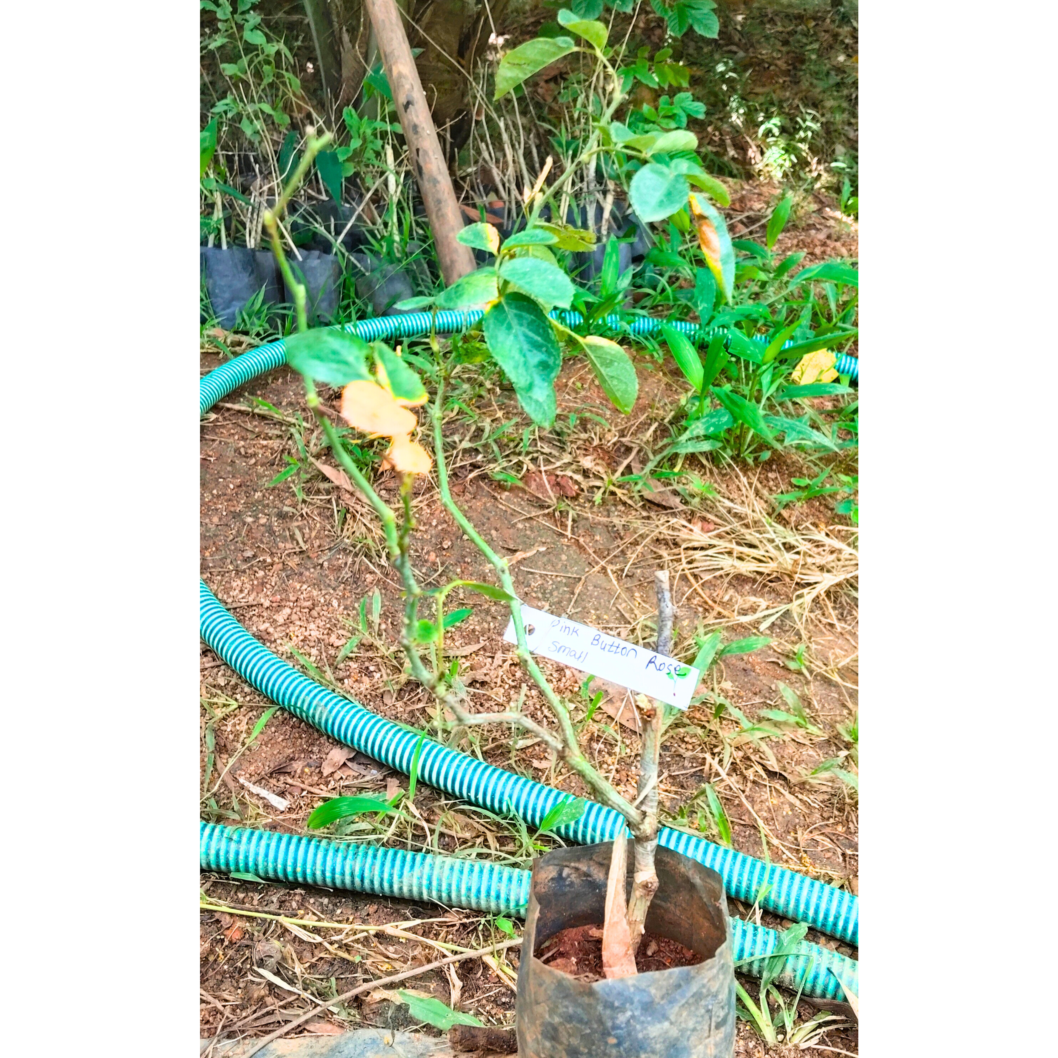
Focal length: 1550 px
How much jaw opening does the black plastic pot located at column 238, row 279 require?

0.3 ft

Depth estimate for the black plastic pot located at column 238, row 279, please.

6.5 ft

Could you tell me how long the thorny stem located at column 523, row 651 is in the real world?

1.0 ft

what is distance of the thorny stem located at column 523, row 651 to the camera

3.3 ft

